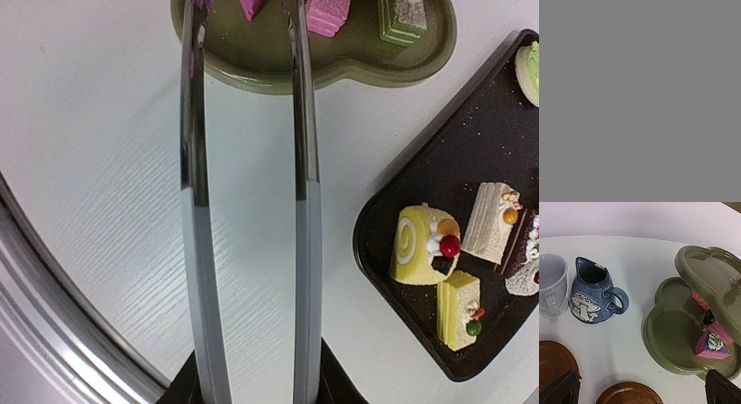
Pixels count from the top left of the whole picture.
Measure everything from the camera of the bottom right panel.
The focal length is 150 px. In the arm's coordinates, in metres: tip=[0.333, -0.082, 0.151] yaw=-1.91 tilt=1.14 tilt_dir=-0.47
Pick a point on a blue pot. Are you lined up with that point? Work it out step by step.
Blue pot: pixel (592, 294)
Spot straight below the gripper: (619, 394)
Error right in the image ≈ -0.060 m
Error up in the image ≈ 0.133 m
Image right, in the arm's axes = (cos(yaw), sin(yaw)) = (cos(-1.91), sin(-1.91)) = (-0.333, -0.943)
Image up, in the arm's axes = (-sin(yaw), cos(yaw)) = (0.943, -0.333)
Move = error right × image right + error up × image up = -0.060 × (-0.333, -0.943) + 0.133 × (0.943, -0.333) = (0.145, 0.012) m
Target = tip + move = (0.333, -0.082) + (0.145, 0.012) = (0.478, -0.070) m
Length of the move = √(0.145² + 0.012²) = 0.145 m
Lined up (within 0.02 m)? 0.145 ≥ 0.02, so no
